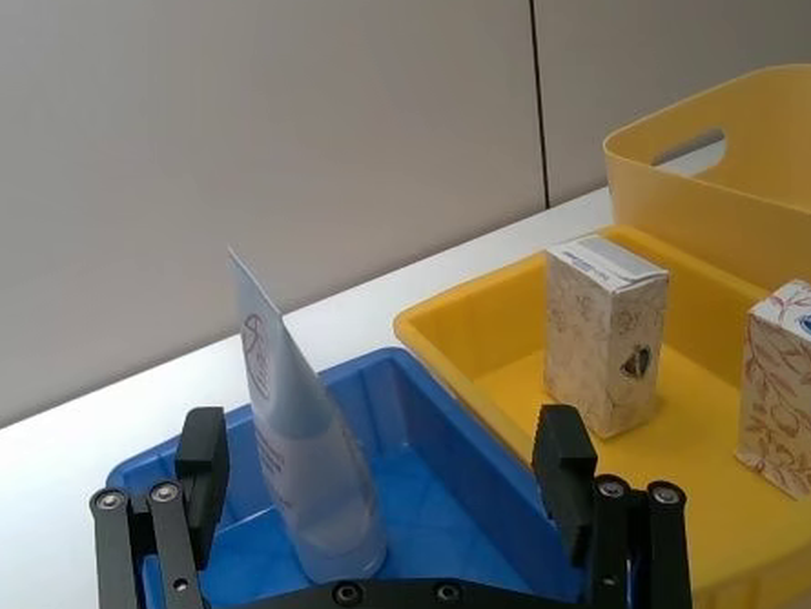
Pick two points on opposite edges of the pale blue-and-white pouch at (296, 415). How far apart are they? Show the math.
True size ≈ 3.6 cm
Opposite edges: (255, 434), (332, 400)
Size in the image = √((332 - 255)² + (434 - 400)²) = 84 px
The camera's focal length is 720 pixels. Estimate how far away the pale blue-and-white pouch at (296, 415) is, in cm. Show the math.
Depth = focal length × true size / size in the image = 720 × 3.6 / 84 = 30.9 cm
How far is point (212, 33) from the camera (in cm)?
45.7
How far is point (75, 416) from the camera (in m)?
0.516
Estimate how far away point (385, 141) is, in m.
0.563
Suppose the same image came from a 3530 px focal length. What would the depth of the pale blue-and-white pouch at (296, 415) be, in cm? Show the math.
Depth = focal length × true size / size in the image = 3530 × 3.6 / 84 = 151.3 cm
